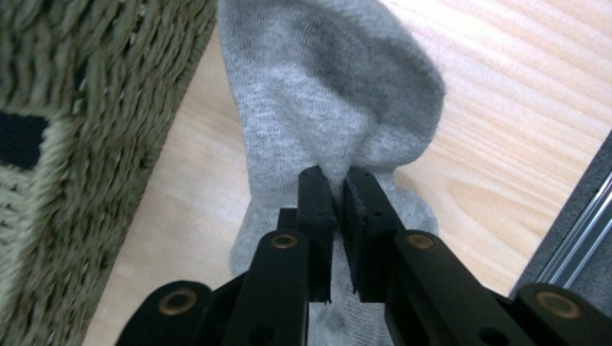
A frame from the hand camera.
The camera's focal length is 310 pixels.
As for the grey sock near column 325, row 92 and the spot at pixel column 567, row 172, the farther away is the spot at pixel column 567, row 172.
